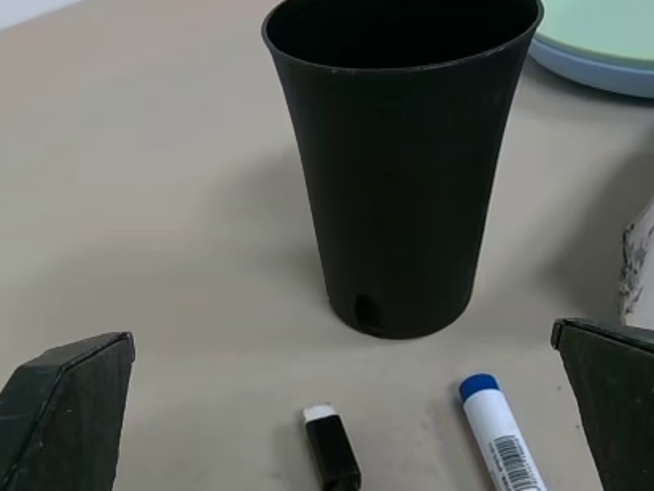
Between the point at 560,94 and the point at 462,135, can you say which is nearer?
the point at 462,135

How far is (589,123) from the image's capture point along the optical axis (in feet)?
1.147

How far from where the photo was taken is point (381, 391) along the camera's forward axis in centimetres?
22.6

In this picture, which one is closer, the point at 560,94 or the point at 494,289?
the point at 494,289

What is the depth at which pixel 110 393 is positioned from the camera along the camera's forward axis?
88 mm

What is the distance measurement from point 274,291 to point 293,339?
0.029m

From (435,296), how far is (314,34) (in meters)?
0.104

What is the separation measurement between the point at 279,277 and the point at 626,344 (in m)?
0.200

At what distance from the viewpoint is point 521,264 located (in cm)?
26.9

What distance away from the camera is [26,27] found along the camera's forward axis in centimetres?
56.7

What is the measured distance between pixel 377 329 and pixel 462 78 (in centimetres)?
10.5

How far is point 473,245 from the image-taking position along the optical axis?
0.762 ft

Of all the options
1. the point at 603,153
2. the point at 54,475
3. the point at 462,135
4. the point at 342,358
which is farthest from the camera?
the point at 603,153

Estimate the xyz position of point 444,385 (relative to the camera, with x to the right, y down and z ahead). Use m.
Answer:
(0.042, 0.051, 0.227)

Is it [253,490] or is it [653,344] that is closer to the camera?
[653,344]

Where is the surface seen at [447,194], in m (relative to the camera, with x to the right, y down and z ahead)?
(0.039, -0.016, 0.207)

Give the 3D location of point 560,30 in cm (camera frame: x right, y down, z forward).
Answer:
(15.0, -13.8, 42.1)

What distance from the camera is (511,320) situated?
0.246 m

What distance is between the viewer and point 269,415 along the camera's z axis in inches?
8.70

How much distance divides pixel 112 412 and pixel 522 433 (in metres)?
0.158

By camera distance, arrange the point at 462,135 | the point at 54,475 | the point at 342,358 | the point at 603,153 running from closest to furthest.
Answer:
the point at 54,475 → the point at 462,135 → the point at 342,358 → the point at 603,153

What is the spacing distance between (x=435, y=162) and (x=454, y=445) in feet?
0.305

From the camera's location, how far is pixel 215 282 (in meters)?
0.276
